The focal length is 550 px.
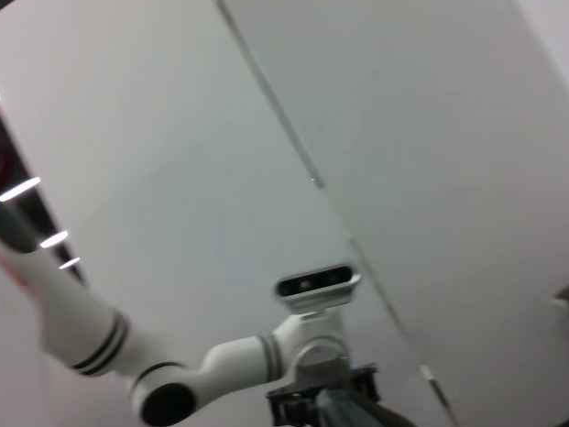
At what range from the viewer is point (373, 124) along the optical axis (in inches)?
34.10

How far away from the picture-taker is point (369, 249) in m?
0.851

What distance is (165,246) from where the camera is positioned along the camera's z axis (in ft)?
2.751

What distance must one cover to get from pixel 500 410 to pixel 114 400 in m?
0.571

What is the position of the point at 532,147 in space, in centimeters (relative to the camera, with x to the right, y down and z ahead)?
(38.8, -10.4, 87.1)

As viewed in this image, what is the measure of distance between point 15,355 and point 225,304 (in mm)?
317

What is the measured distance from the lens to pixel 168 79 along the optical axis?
862mm

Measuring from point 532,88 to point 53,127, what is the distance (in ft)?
2.446

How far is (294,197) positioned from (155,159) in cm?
22.0

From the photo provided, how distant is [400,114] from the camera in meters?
0.869

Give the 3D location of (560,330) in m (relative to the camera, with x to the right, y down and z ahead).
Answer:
(0.419, 0.177, 0.846)

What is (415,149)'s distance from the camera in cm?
86.5

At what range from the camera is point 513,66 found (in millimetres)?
882

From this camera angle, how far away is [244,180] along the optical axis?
85.2cm

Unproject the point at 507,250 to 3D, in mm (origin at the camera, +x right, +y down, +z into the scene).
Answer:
(343, 57, 856)

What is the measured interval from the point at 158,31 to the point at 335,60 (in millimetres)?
279

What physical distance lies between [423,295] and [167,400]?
440mm

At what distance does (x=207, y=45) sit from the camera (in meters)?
0.867
